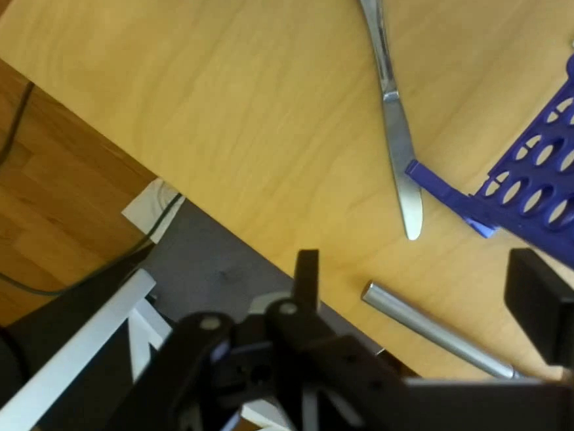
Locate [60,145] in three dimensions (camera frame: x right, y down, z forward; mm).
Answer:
(-531, -165, 1189)

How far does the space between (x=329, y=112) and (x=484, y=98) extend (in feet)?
0.446

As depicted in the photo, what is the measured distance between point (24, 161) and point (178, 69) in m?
0.951

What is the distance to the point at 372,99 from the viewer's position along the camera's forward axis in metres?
0.411

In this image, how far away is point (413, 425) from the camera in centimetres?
7.3

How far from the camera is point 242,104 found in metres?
0.416

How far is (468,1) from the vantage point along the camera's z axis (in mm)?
389

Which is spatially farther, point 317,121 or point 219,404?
point 317,121

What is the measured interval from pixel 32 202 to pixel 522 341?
45.50 inches

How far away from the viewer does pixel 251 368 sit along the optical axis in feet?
0.379

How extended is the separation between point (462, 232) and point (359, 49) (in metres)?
0.189

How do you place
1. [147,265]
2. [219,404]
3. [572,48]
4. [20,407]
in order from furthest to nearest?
[147,265] → [20,407] → [572,48] → [219,404]

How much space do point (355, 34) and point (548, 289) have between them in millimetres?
322

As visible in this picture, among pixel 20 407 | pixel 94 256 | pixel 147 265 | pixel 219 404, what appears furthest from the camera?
pixel 94 256

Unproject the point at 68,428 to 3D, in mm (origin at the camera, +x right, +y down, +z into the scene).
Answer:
(-495, 484, 1145)

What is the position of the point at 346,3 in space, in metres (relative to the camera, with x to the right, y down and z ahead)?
(0.049, -0.174, 0.394)

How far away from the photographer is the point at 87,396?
43.70 inches

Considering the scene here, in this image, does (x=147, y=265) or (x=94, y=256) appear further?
(x=94, y=256)

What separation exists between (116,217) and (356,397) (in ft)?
4.020

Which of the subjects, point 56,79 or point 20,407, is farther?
point 20,407

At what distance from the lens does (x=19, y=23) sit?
0.409m

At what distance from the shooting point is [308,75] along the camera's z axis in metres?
0.409

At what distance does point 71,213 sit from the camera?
4.044 ft
